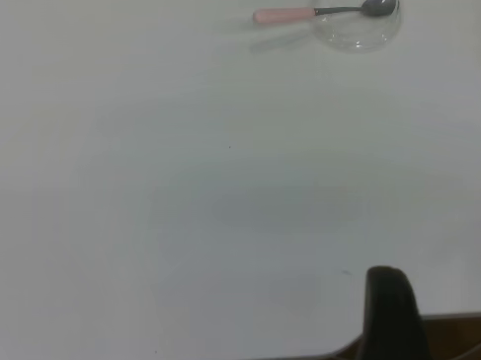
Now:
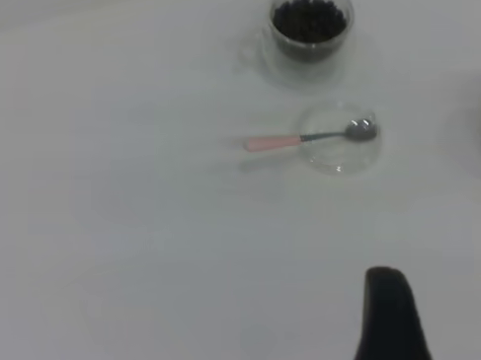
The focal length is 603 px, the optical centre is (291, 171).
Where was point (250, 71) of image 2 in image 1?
out of view
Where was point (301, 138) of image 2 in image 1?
[315, 11]
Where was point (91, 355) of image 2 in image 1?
[101, 235]
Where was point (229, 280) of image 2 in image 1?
[243, 159]
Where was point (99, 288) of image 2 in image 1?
[106, 170]
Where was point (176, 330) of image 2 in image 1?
[189, 209]
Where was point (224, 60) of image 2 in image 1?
out of view
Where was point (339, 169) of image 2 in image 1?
[358, 45]
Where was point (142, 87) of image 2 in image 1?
out of view
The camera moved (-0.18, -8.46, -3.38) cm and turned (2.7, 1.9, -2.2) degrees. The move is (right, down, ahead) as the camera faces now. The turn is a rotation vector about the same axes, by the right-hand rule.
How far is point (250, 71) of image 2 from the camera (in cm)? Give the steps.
In image 1: out of view, so can't triangulate
Depth by eye ≈ 64.4 cm
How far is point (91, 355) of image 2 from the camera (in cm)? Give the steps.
In image 1: (101, 235)
Lens distortion: small
With the camera's turn undone = (101, 235) rotated by (-2.7, -1.9, 2.2) degrees = (75, 257)
Shift in y = 257 - 355 = -98 px
Pixels from centre = 257 - 171 = 86 px
Depth = (focal length * move down - pixels from centre * move ahead) / shift = (603 * (-8.46) - 86 * (-3.38)) / (-98) = (-5101.38 - (-290.68)) / (-98) = -4810.7 / (-98) = 49.1 cm
